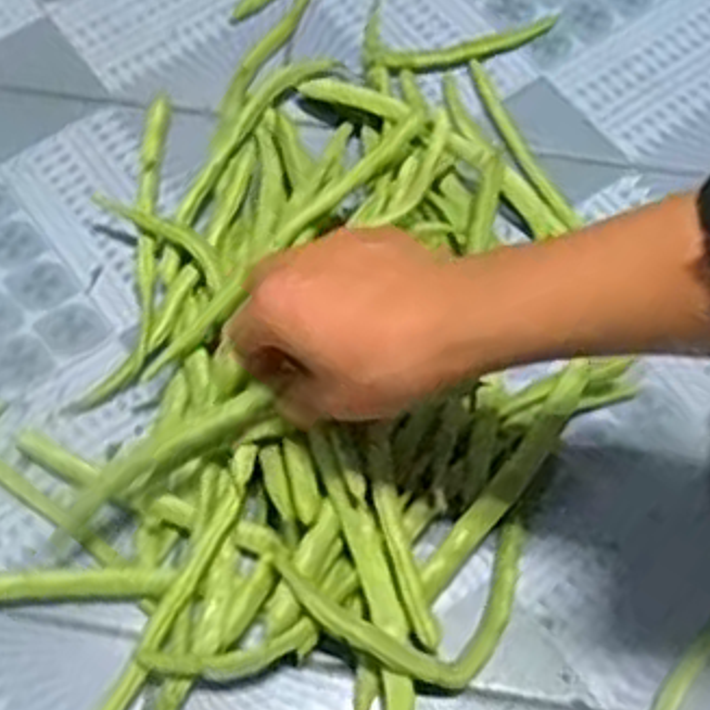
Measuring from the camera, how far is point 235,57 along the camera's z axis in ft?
2.334

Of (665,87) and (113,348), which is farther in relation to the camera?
(665,87)

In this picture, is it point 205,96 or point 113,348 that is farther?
point 205,96

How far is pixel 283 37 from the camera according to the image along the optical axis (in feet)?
2.321

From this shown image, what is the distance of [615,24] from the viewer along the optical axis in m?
0.733

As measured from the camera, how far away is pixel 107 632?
557mm

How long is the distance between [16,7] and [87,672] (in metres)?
0.406

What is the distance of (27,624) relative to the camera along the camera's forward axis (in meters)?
0.558

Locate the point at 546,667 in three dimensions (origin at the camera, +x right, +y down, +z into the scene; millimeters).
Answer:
(87, 143, 560)

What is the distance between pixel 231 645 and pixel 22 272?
0.784ft

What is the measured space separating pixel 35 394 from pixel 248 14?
275 mm

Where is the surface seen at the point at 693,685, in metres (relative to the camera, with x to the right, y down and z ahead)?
(0.154, 0.150, 0.561)

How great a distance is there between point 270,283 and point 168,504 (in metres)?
0.158

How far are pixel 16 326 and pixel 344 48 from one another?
0.837 ft

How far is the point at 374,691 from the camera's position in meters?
0.548

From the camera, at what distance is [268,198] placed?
2.133 ft

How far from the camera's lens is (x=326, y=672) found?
1.814 ft

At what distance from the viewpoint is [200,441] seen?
0.526 metres

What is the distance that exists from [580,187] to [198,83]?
0.230m

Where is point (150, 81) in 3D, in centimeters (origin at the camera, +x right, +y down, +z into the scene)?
(-12.2, -16.3, 70.1)
